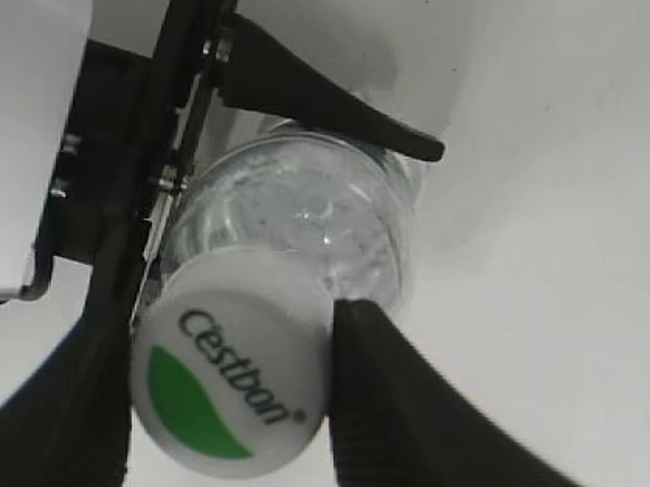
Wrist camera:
What would it take, sideways and vertically, for the arm to point at the white cap at (230, 382)? (in cm)
left: 0.1 cm and down: 0.4 cm
